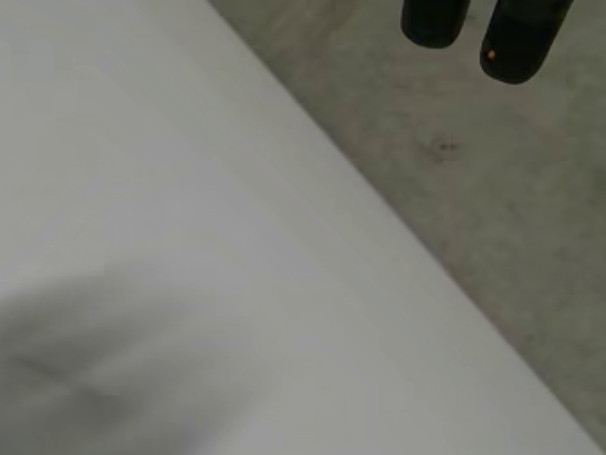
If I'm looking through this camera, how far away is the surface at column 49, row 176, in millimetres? 334mm
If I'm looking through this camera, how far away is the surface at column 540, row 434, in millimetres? 590mm
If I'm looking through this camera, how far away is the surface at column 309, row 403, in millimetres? 368mm
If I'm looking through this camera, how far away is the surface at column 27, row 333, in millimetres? 257mm
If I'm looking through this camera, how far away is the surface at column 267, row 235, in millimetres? 466mm
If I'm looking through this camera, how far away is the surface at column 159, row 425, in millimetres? 277mm
